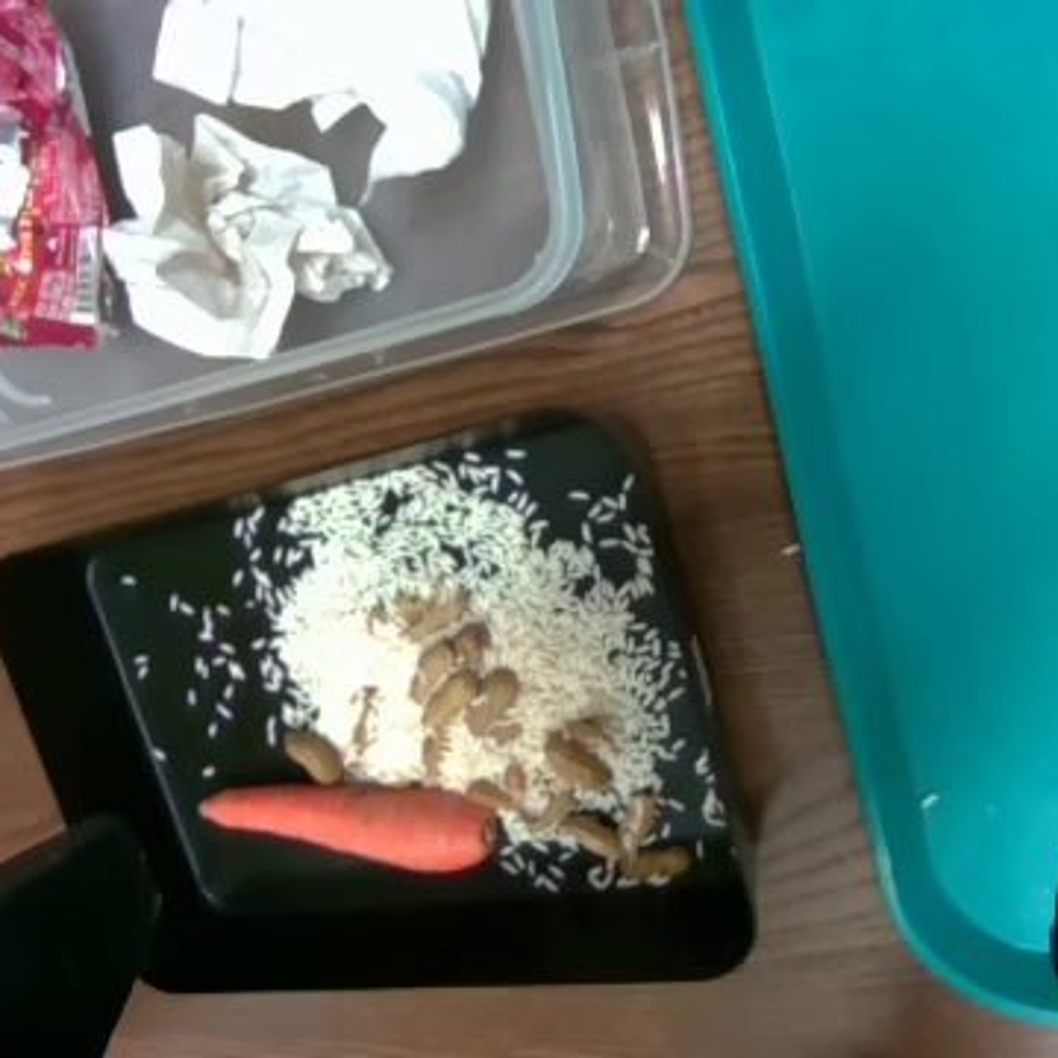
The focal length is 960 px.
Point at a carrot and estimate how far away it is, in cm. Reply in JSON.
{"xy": [415, 827], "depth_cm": 34.6}
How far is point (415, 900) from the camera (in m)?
0.377
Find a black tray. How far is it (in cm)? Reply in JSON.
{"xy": [286, 915], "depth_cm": 40.2}
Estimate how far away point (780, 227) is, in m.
0.272
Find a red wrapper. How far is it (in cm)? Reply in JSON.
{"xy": [24, 174], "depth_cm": 32.4}
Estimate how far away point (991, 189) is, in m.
0.257
